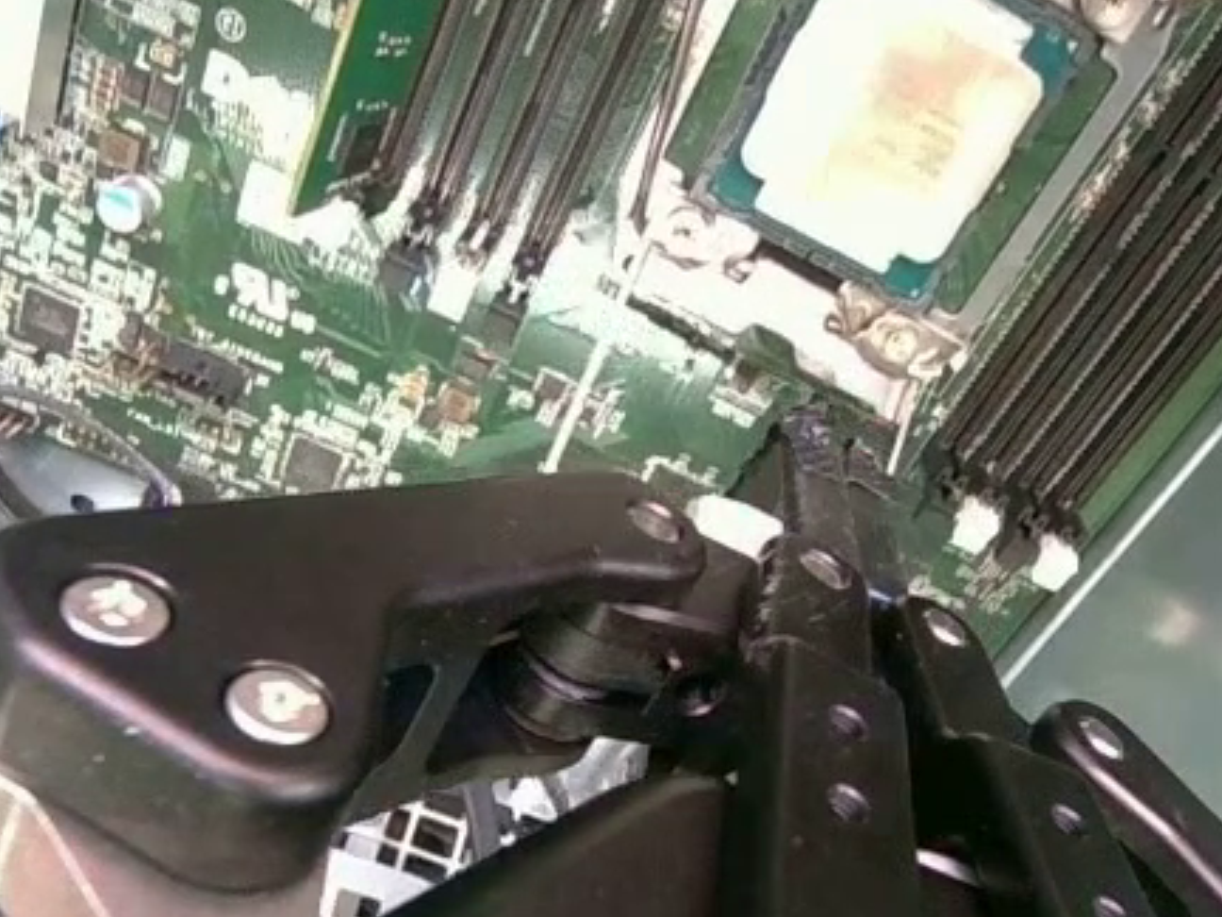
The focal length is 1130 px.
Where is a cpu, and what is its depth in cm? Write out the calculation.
Position in the image: (903, 94)
Opposite edges: (787, 50), (996, 175)
Size in pixels = sqrt((996 - 787)**2 + (175 - 50)**2) = 244 px
Actual size ~ 4.3 cm
Distance from the camera = focal length * actual size / size in pixels = 1130 * 4.3 / 244 = 19.9 cm
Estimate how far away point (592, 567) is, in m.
0.10
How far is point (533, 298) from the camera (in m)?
0.22
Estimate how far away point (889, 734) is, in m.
0.10
